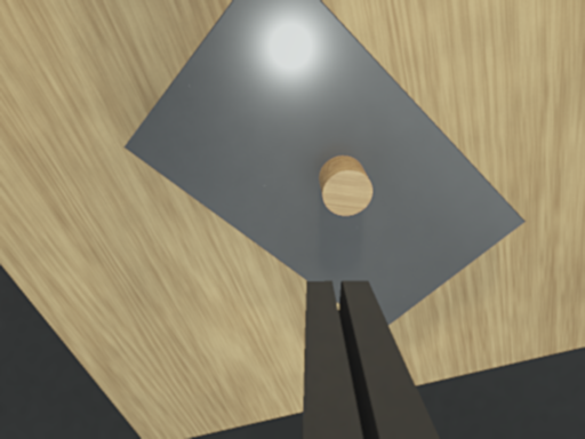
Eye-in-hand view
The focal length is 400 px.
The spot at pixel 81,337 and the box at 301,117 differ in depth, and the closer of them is the box at 301,117.
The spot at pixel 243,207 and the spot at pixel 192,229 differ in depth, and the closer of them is the spot at pixel 243,207.
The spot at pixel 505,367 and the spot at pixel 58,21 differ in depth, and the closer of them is the spot at pixel 58,21.
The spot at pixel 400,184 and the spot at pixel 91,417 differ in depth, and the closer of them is the spot at pixel 400,184.
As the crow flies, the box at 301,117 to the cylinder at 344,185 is 4 centimeters.
